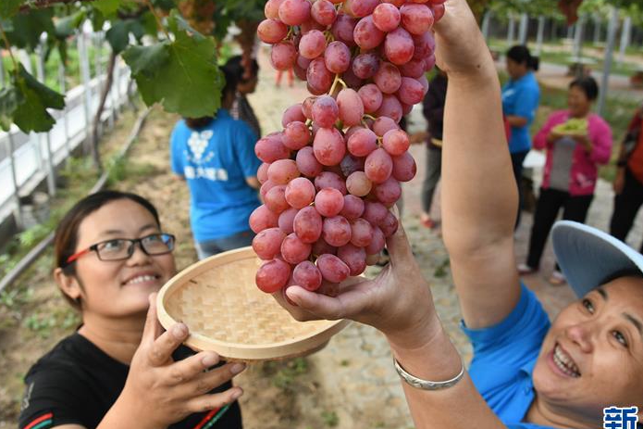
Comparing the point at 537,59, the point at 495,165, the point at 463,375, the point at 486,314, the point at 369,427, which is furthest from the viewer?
the point at 537,59

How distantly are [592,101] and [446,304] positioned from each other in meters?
2.14

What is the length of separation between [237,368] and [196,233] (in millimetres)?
2908

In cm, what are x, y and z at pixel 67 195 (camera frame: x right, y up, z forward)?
(-320, 23, 716)

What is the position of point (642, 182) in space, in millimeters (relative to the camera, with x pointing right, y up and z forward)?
(2696, 264, 4682)

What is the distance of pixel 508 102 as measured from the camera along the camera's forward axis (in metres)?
5.30

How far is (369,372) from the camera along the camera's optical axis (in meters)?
4.04

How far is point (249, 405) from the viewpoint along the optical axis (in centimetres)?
373

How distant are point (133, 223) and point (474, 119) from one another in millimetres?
1115

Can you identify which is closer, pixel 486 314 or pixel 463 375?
pixel 463 375

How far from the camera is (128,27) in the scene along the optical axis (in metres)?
2.33

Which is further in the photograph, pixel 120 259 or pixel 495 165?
pixel 120 259

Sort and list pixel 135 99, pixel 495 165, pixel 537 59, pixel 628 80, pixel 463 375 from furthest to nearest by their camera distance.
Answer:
pixel 628 80 > pixel 135 99 > pixel 537 59 > pixel 495 165 > pixel 463 375

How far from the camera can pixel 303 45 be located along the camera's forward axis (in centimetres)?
87

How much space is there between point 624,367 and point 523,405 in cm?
30

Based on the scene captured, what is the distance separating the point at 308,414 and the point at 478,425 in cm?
286

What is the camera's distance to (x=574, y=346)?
1.37m

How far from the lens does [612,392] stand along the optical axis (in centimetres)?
129

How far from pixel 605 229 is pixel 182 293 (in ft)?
20.4

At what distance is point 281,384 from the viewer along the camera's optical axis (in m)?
3.93

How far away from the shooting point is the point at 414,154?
9634mm

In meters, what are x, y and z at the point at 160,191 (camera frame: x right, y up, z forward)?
(-2.17, 0.31, 7.66)

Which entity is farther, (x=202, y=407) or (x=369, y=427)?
(x=369, y=427)
